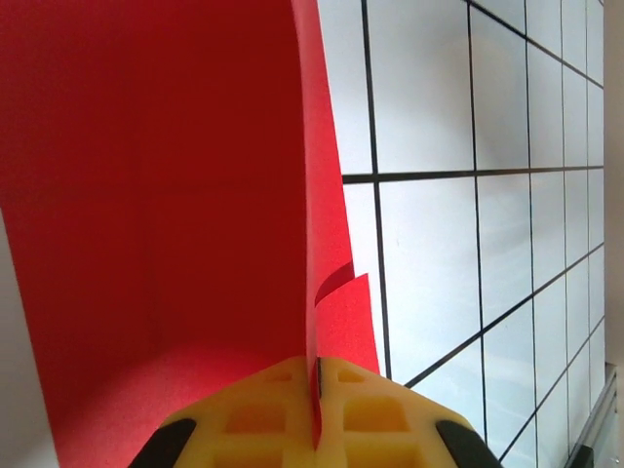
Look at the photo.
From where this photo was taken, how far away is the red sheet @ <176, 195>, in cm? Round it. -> About 10 cm from the camera.
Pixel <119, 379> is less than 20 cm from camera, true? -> Yep
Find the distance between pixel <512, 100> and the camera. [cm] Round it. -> Its depth is about 27 cm.
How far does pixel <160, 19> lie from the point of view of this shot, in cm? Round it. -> Somewhere near 10 cm.
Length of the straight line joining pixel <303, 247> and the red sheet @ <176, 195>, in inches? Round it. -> About 2 in.
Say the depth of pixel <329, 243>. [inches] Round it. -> It's roughly 6 in from the lens.
